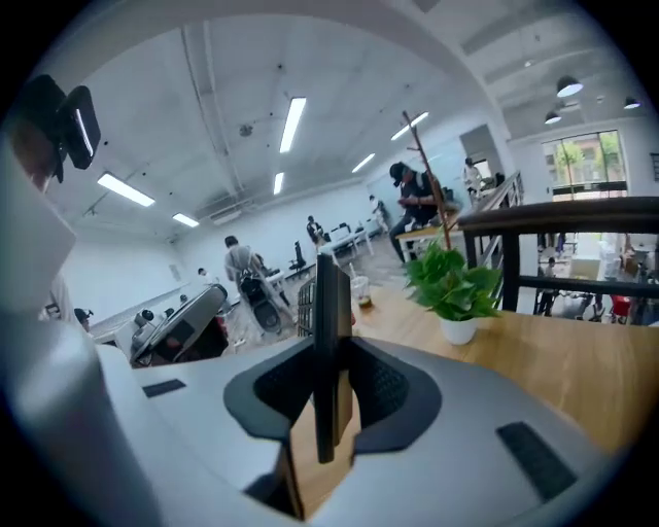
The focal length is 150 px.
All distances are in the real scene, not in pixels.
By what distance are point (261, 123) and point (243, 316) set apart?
186.11 inches

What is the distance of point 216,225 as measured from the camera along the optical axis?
4.66 meters

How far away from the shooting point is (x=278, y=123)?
2623mm

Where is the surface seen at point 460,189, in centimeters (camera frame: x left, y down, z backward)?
(-382.1, -214.7, -362.8)

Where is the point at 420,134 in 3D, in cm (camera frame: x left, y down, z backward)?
(-279.4, -405.4, -373.1)

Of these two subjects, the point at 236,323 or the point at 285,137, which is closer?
the point at 285,137

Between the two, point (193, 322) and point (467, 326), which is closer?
point (193, 322)

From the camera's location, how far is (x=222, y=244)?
15.546ft

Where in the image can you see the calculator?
(326, 351)

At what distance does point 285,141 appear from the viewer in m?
2.24

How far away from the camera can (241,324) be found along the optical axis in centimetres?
338.5

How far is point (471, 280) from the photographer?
304 millimetres

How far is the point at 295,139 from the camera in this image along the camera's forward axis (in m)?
3.48

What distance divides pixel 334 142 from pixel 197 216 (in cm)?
506.1

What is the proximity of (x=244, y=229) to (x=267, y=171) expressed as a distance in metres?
2.14

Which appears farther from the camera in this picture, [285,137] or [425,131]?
[425,131]

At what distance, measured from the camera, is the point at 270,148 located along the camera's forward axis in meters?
3.43

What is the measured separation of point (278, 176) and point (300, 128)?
1.34 m
